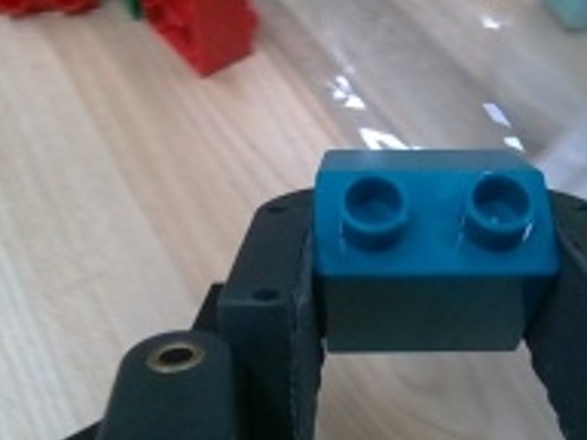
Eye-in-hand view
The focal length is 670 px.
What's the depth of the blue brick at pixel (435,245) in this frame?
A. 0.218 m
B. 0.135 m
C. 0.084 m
C
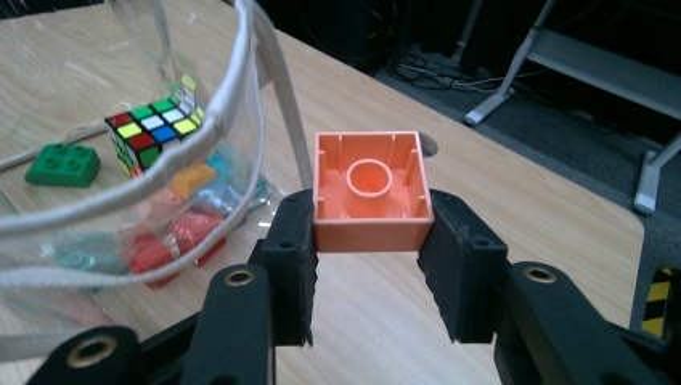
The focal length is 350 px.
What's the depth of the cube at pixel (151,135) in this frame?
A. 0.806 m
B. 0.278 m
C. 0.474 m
B
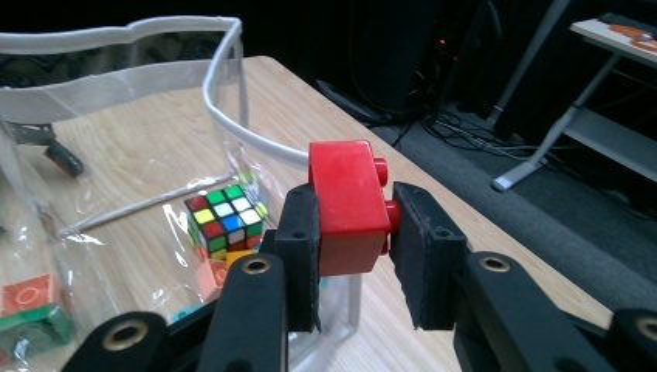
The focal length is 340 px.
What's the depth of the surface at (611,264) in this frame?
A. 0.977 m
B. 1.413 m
B
